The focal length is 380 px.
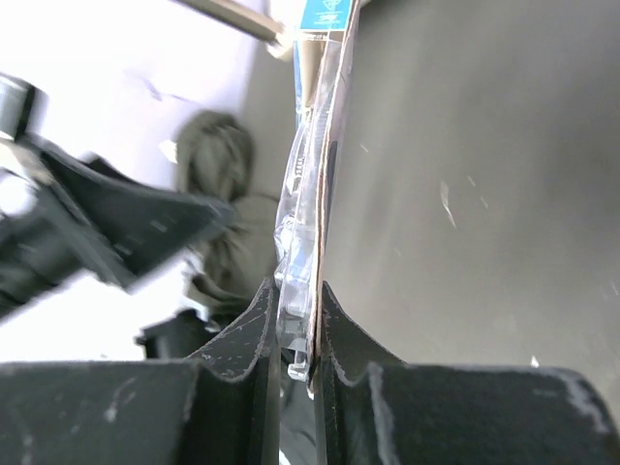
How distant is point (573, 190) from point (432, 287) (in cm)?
12.9

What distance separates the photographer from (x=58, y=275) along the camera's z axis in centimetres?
25.4

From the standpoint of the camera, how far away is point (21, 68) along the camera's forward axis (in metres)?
0.53

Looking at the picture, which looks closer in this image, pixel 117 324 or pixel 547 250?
pixel 547 250

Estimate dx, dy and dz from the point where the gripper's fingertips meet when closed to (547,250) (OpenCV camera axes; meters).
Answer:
(0.167, -0.010, 0.108)

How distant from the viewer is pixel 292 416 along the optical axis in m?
0.46

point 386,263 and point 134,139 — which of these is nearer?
point 386,263

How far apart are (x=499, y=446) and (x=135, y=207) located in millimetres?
243

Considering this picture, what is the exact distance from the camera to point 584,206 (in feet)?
0.79

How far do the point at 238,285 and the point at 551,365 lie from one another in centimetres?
41.1

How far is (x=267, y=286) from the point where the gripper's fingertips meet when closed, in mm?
20

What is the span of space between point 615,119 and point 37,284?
38.5 centimetres

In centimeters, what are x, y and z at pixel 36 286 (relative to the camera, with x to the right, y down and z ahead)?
(-18.3, 3.4, 25.0)

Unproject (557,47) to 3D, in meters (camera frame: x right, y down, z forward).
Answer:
(0.172, -0.130, 0.261)

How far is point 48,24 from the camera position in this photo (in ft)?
1.72

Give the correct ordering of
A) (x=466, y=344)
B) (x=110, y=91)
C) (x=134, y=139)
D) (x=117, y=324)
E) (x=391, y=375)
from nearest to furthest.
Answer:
(x=391, y=375) → (x=466, y=344) → (x=110, y=91) → (x=134, y=139) → (x=117, y=324)

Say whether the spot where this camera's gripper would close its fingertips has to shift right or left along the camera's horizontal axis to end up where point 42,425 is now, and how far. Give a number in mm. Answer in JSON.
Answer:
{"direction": "left", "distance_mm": 18}

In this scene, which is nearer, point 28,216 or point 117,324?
point 28,216

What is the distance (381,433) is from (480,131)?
316 millimetres

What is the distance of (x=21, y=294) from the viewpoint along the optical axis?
0.25m

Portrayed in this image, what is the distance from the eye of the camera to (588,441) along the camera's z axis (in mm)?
31

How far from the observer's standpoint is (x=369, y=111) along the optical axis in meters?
0.40

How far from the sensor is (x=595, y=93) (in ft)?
0.79

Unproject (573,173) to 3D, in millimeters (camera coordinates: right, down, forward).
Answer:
(174, -41, 248)

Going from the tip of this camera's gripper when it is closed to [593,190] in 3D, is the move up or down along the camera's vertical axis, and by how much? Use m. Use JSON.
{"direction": "up", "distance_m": 0.049}

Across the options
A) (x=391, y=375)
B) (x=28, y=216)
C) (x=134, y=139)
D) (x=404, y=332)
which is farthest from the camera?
(x=134, y=139)

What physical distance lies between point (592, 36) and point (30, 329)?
84.5 centimetres
